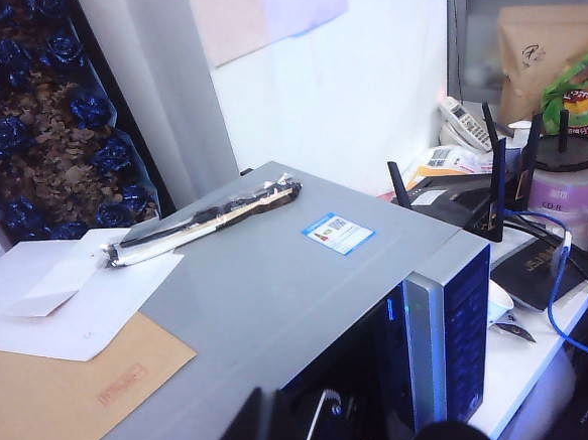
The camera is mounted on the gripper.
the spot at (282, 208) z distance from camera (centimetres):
51
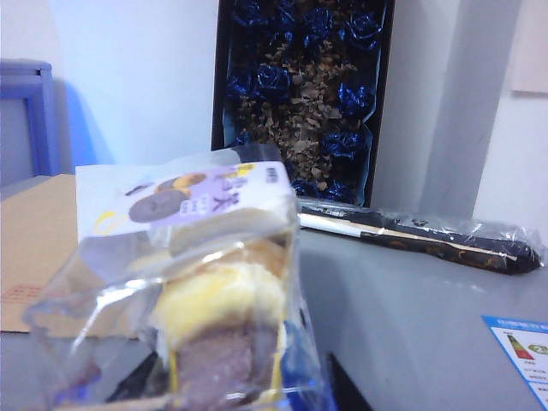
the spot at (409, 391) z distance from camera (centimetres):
14
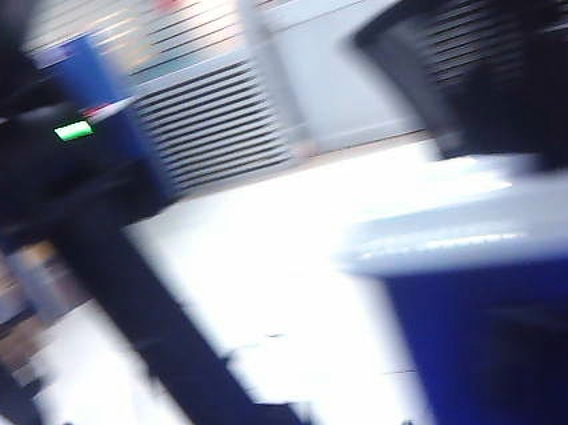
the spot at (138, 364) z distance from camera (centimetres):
37
